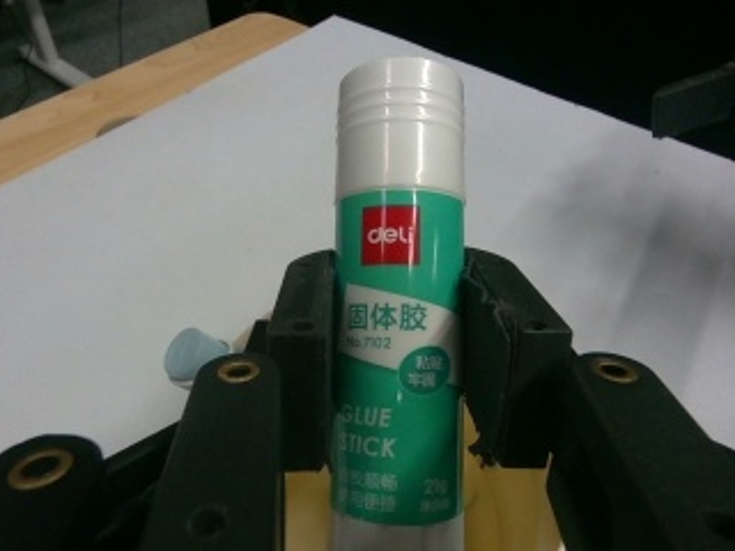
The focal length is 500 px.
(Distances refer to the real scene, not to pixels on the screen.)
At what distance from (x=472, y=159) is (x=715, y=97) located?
14.8 centimetres

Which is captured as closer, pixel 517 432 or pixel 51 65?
pixel 517 432

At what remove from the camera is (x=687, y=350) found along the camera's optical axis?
0.27 m

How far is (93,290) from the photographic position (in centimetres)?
24.9

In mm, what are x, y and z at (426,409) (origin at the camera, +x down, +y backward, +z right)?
(24, -89, 10)

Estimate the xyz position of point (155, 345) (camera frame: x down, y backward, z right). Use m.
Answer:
(0.033, -0.233, -0.101)

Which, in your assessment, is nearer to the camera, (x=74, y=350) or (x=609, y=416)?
(x=609, y=416)

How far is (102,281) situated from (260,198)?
104mm

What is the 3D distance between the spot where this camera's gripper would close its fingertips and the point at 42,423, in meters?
0.17

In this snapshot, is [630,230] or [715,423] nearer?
[715,423]

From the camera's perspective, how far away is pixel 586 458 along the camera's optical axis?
0.07 m

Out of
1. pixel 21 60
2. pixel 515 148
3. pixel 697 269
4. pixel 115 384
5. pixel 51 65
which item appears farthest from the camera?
pixel 21 60

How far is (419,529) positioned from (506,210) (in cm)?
27.3

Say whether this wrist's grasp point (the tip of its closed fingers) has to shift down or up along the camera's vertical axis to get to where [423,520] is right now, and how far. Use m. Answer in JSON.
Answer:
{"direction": "down", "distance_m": 0.034}

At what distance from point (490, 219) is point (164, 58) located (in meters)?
0.34

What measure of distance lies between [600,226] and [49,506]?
34.1 cm

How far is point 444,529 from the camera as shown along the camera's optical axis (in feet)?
0.29

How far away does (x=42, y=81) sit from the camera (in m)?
1.49

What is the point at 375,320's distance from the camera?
8.9 centimetres

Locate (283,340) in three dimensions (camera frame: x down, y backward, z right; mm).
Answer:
(10, -73, -12)

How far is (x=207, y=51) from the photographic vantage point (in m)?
0.47

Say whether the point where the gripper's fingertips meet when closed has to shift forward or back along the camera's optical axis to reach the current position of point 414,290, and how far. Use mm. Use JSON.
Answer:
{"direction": "back", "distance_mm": 25}

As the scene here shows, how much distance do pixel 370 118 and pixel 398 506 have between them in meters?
0.07

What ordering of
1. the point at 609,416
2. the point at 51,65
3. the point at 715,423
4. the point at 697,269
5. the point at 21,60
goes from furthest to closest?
the point at 21,60, the point at 51,65, the point at 697,269, the point at 715,423, the point at 609,416

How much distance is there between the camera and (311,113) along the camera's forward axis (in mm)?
382

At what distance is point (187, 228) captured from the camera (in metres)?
0.29

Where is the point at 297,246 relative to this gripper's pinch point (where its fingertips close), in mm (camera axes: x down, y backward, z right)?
(-24, -173, -46)
